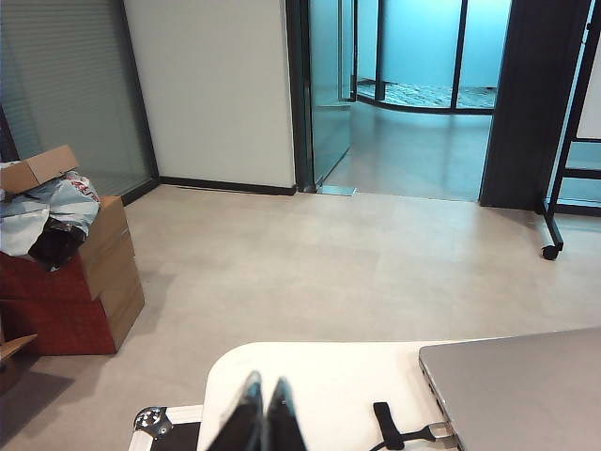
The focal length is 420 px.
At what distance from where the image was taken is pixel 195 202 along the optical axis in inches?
102.47

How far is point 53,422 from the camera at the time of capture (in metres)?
1.197

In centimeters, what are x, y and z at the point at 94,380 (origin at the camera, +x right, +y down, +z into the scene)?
(-66.6, 47.7, 133.4)

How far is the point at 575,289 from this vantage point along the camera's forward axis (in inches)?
65.06

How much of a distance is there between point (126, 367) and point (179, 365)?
17.2cm

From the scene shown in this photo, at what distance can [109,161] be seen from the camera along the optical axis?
8.096 ft

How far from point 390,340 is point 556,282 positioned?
2.536 ft

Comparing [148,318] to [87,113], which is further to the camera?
[87,113]

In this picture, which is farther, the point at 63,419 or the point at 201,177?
the point at 201,177

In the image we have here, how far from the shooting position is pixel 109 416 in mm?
1210

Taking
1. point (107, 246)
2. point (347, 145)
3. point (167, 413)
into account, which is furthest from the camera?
point (347, 145)

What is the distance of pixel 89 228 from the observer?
1.279 metres

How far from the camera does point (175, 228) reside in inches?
89.95

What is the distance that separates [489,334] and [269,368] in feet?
4.057

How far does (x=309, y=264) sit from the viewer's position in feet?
6.220

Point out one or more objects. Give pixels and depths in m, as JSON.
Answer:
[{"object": "laptop", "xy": [526, 384], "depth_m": 0.370}]

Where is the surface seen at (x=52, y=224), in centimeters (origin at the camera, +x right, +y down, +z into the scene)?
(-69.0, -0.7, 115.4)

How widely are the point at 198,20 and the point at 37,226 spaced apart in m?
1.634
